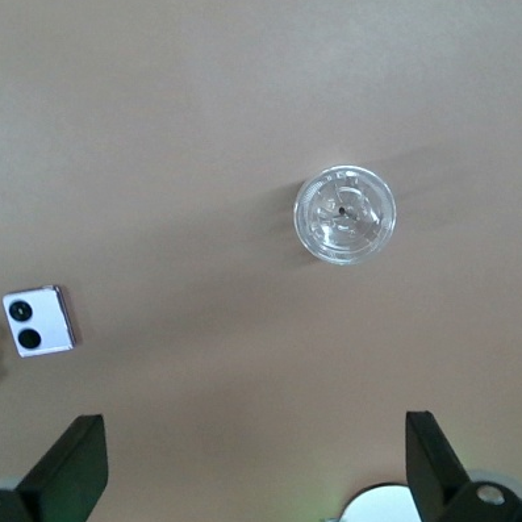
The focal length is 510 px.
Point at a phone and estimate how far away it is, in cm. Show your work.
Pixel: (37, 312)
Endpoints: (31, 289), (47, 353)
Span in pixels = sqrt((47 - 31)^2 + (353 - 289)^2) = 66 px
Physical span ≈ 8.8 cm
Distance = focal length * physical span / span in pixels = 510 * 8.8 / 66 = 68.0 cm
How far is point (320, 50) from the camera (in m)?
0.589
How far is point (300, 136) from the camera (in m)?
0.612
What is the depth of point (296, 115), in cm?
60.6
